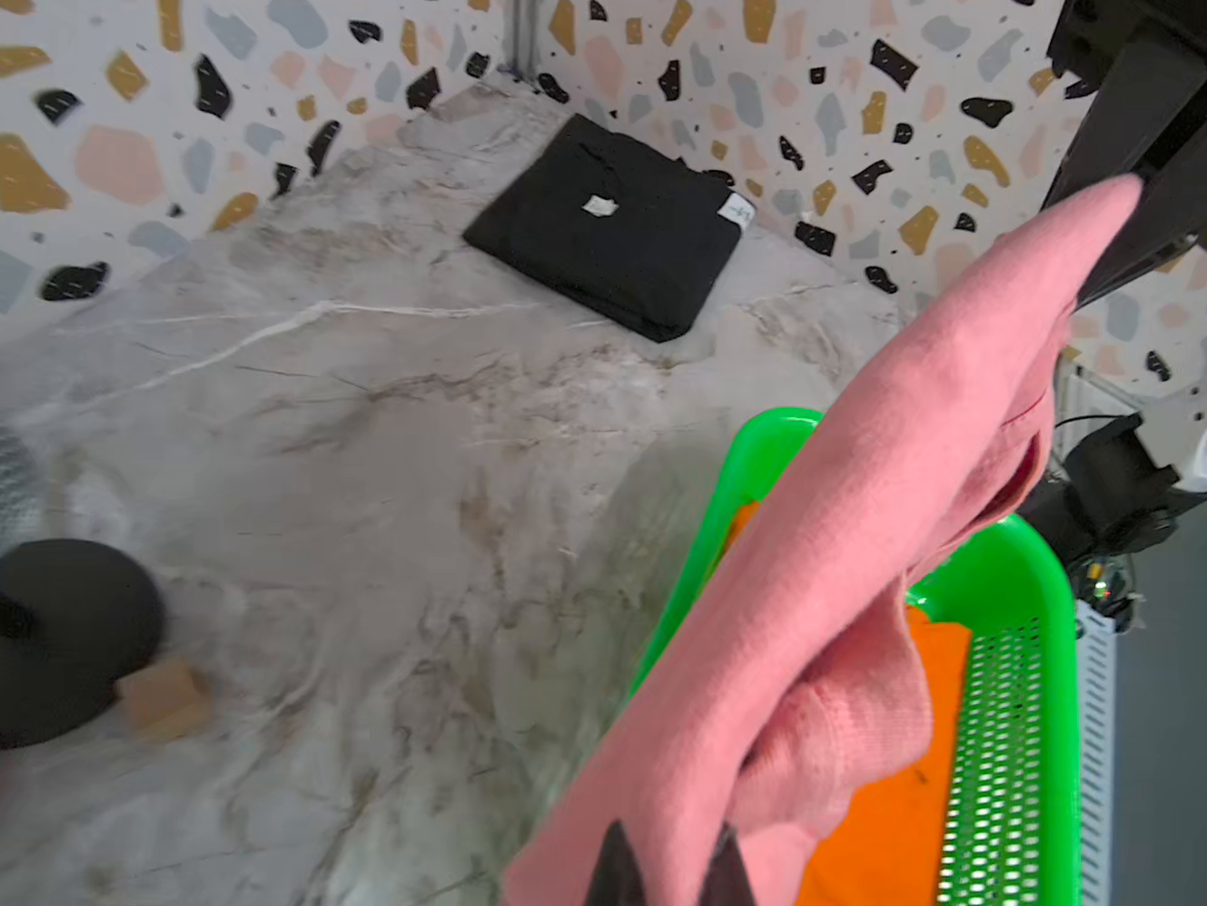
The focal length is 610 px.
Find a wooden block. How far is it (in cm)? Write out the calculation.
Location: (164, 700)
Opposite edges: (149, 666), (178, 736)
Apparent size = √((178 - 149)² + (736 - 666)²) = 76 px
Real size ≈ 3.8 cm
Distance from the camera = focal length · real size / apparent size = 610 · 3.8 / 76 = 30.5 cm
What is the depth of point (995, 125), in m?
0.64
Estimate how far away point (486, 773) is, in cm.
37.0
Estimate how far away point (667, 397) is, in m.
0.56
